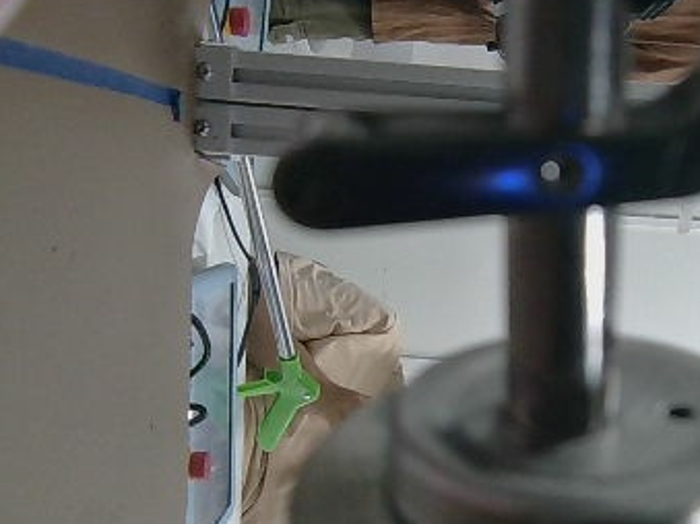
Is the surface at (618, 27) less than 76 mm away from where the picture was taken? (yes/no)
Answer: No
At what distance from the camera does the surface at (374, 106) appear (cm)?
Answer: It's roughly 56.7 cm from the lens.
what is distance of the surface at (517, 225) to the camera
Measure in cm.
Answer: It's 13.5 cm away.
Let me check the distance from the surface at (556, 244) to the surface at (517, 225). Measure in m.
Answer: The distance is about 0.007 m.
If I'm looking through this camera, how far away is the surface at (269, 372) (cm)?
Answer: It's about 117.0 cm away.
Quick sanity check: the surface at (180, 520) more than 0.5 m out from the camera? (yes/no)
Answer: Yes
